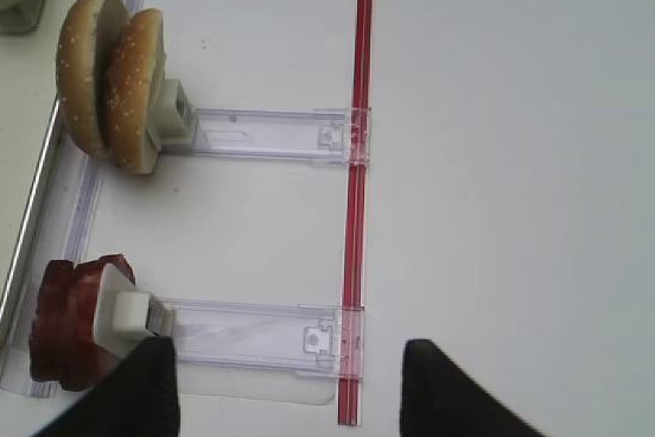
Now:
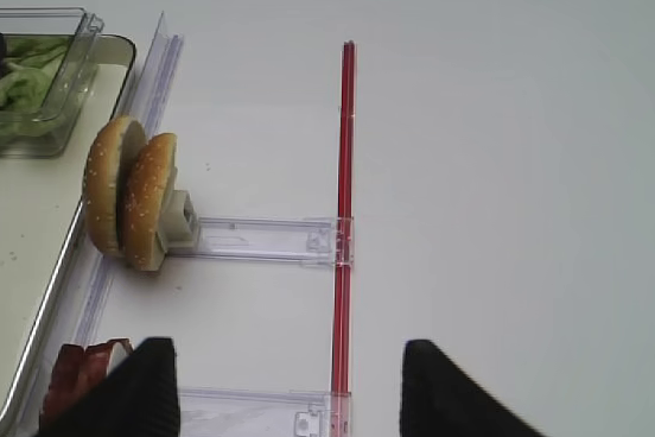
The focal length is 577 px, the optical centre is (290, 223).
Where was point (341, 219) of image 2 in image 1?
[356, 109]
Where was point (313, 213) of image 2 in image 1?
[325, 102]
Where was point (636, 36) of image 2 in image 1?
out of view
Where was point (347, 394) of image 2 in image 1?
[359, 309]
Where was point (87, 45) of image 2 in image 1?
out of view
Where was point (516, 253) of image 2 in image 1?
[555, 149]
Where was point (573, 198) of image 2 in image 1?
[626, 82]
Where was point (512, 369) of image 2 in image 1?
[539, 281]
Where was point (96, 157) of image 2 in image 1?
[67, 44]
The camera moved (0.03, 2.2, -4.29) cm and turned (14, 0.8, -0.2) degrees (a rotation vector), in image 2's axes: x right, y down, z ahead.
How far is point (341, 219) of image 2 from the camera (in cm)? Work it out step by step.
Match in image 1: (356, 109)
Lens distortion: small
Corrected for the turn = (356, 109) rotated by (-14, -0.8, 0.2) degrees = (347, 252)
Parallax in y = 252 - 219 = 33 px
Pixels from centre = 252 - 223 = 29 px
Depth = (focal length * move down - pixels from centre * move ahead) / parallax = (577 * 2.2 - 29 * (-4.29)) / 33 = (1269.4 - (-124.41)) / 33 = 1393.81 / 33 = 42.2 cm
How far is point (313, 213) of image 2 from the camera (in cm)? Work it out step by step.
Match in image 1: (325, 102)
Lens distortion: small
Corrected for the turn = (325, 102) rotated by (-14, -0.8, 0.2) degrees = (316, 245)
Parallax in y = 245 - 213 = 32 px
Pixels from centre = 245 - 223 = 22 px
Depth = (focal length * move down - pixels from centre * move ahead) / parallax = (577 * 2.2 - 22 * (-4.29)) / 32 = (1269.4 - (-94.38)) / 32 = 1363.78 / 32 = 42.6 cm
